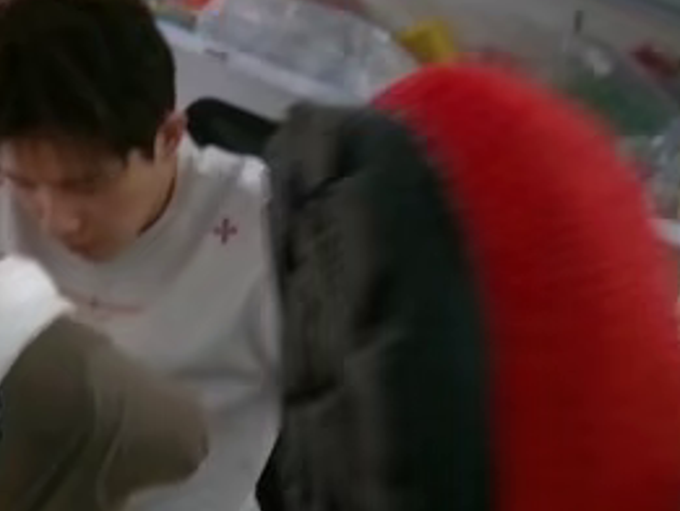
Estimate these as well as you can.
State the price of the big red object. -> I can't tell its price from a photo.
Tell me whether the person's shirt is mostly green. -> No, it's mostly white.
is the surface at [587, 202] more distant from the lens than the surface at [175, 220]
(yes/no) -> no
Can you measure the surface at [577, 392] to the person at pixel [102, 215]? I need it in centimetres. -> The distance is about 90.4 centimeters.
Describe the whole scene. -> A dark-haired person in a white top is looking down on the left side of the view. A large red object with a dark, black-grey part beside it fills much of the right side. The background is blurry, with assorted items that are hard to make out.
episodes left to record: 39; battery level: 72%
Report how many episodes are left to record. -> There are 39 episodes left to record.
